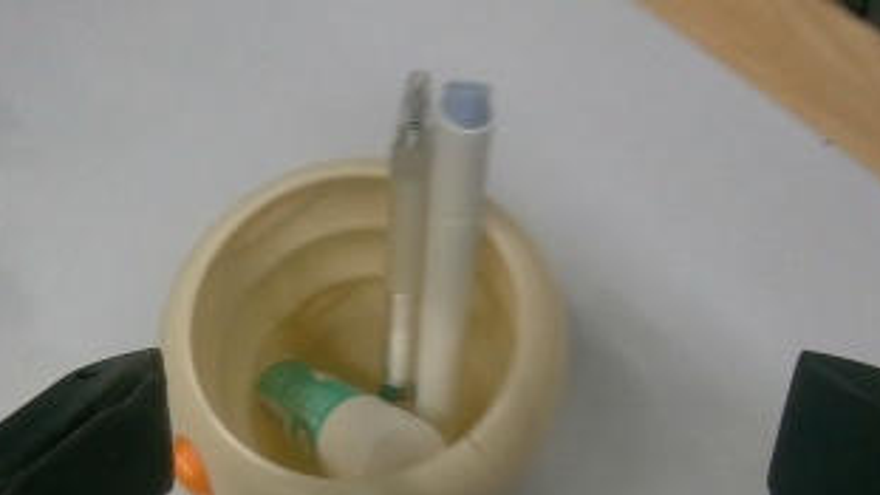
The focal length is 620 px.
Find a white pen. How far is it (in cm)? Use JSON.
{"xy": [462, 123], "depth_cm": 12.9}
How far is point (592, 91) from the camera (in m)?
0.288
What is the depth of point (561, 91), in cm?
28.9
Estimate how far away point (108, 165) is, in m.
0.286
